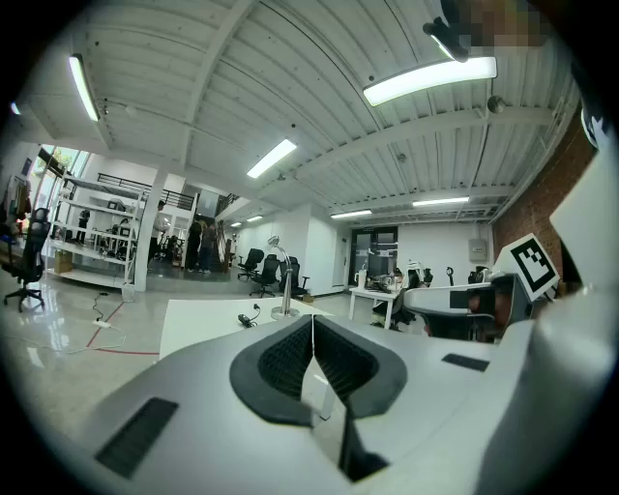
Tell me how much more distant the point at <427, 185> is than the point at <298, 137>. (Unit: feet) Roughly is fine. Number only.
2
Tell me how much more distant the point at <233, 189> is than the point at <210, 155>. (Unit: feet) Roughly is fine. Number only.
4
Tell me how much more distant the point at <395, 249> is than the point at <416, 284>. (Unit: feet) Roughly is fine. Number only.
10
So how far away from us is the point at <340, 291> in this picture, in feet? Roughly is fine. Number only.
17
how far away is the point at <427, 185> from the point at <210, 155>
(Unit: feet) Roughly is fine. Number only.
15
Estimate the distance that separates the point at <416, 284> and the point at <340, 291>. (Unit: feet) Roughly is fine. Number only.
12
